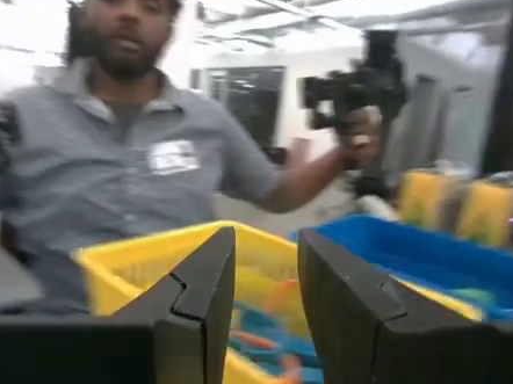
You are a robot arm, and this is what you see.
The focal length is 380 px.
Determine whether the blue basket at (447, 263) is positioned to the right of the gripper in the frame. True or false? True.
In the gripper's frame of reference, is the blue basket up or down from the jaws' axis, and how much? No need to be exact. I'd say 102 mm down.
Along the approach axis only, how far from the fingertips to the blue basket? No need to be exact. Around 142 mm forward.
